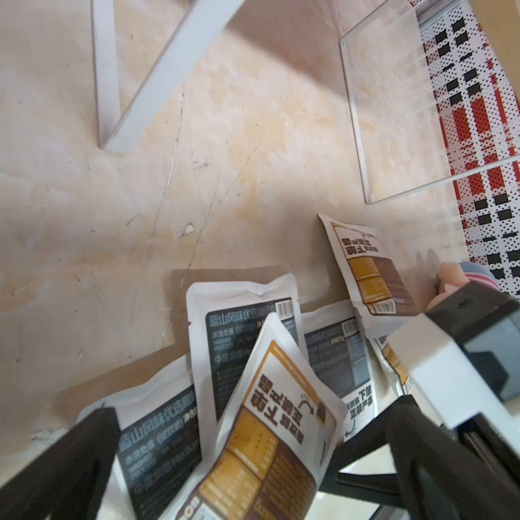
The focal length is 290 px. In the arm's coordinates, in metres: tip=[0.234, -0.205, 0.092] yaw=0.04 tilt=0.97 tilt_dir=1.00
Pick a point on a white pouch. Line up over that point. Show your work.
White pouch: at (276, 423)
Where the gripper would land: (155, 392)
Gap right in the picture ~ 0.056 m
Gap up in the picture ~ -0.016 m
Picture right, in the arm's axes = (cos(yaw), sin(yaw)) = (cos(0.04), sin(0.04)) = (0.999, 0.040)
Picture up, in the arm's axes = (-sin(yaw), cos(yaw)) = (-0.040, 0.999)
Move = gap right * picture right + gap up * picture up = 0.056 * (0.999, 0.040) + (-0.016) * (-0.040, 0.999) = (0.057, -0.014) m
Target = tip + move = (0.234, -0.205) + (0.057, -0.014) = (0.291, -0.219) m
Distance to move = sqrt(0.057**2 + (-0.014)**2) = 0.059 m
Lined up before the move (within 0.02 m)? 0.059 >= 0.02, so no
